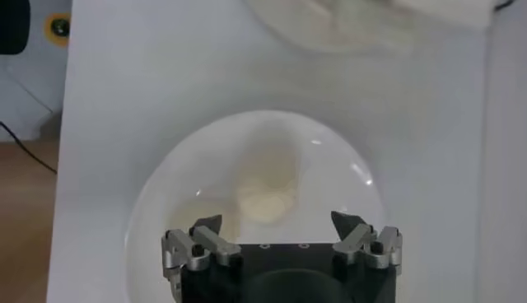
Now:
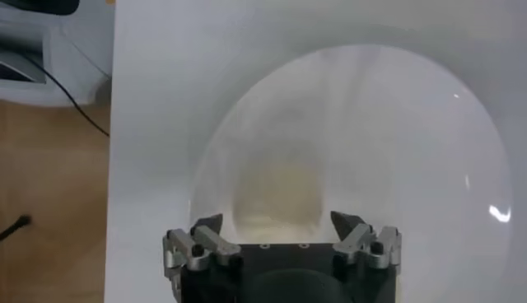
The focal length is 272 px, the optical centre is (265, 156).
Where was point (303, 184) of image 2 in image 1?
[223, 218]
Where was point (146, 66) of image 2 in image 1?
[91, 126]
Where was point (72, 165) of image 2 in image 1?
[8, 201]
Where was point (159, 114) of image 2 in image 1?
[101, 165]
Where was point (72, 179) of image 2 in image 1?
[6, 216]
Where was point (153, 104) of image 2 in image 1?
[97, 157]
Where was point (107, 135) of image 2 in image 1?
[51, 169]
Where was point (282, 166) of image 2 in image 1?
[205, 204]
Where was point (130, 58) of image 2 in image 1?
[77, 120]
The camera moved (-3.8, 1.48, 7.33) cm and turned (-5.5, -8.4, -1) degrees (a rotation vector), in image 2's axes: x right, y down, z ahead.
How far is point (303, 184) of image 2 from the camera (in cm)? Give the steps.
In image 1: (223, 218)
Lens distortion: small
Without the rotation = (223, 218) rotated by (5.5, 8.4, 1) degrees = (263, 190)
Parallax in x = 263 - 303 = -40 px
Pixels from centre = 263 - 265 = -2 px
Depth = (focal length * move right - pixels from centre * move ahead) / parallax = (272 * (-3.8) - (-2) * 7.33) / (-40) = (-1033.6 - (-14.66)) / (-40) = -1018.94 / (-40) = 25.5 cm
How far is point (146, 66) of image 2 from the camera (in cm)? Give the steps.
In image 1: (91, 126)
Lens distortion: small
Without the rotation = (91, 126) rotated by (5.5, 8.4, 1) degrees = (141, 100)
Parallax in y = 100 - 66 = 34 px
Pixels from centre = 100 - 156 = -56 px
Depth = (focal length * move down - pixels from centre * move ahead) / parallax = (272 * 1.48 - (-56) * 7.33) / 34 = (402.56 - (-410.48)) / 34 = 813.04 / 34 = 23.9 cm
